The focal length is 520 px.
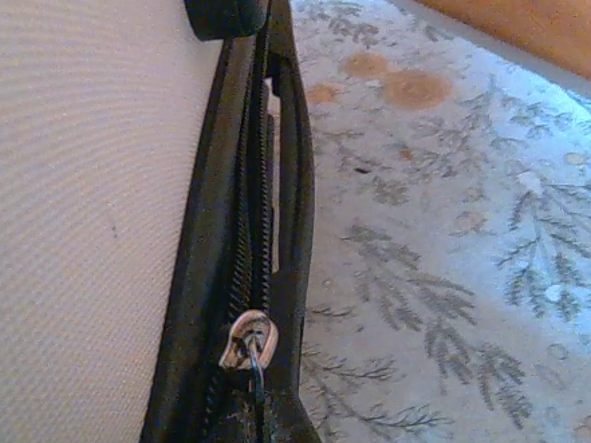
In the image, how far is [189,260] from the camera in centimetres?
10.0

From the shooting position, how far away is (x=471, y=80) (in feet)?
1.044

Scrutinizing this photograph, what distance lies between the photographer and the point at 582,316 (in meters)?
0.210

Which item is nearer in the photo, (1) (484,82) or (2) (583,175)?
(2) (583,175)

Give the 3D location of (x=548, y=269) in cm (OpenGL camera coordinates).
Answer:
(10.5, -2.0, -22.6)

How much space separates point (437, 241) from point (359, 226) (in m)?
0.035

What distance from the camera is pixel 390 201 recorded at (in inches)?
10.19

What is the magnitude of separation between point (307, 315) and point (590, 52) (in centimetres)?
24.2

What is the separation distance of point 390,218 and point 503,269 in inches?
2.11

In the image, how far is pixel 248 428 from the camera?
7.5cm

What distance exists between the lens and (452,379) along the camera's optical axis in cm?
19.6

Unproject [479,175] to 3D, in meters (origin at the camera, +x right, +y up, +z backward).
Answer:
(0.089, 0.022, -0.266)

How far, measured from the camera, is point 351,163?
28.0cm

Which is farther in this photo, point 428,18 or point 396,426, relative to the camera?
point 428,18

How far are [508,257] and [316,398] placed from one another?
104 millimetres

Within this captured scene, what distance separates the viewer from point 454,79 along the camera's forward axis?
0.321 metres
